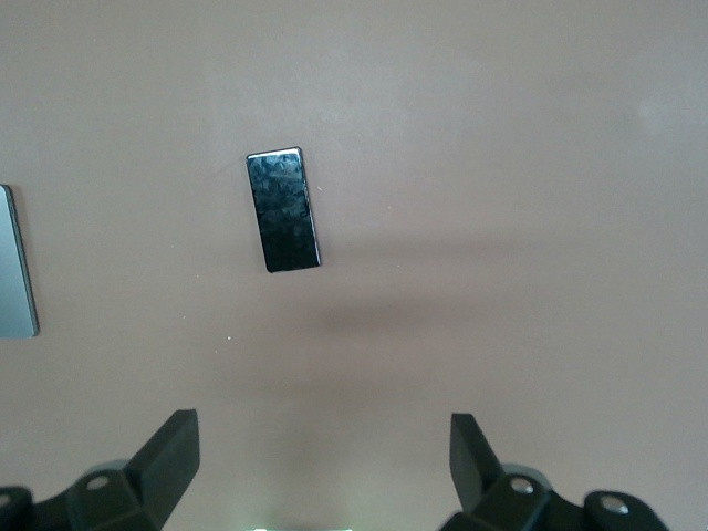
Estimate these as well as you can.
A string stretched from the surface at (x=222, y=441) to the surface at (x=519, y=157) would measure 23.2 inches.
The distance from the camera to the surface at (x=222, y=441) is 25.5 inches.
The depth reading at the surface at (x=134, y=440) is 25.4 inches.
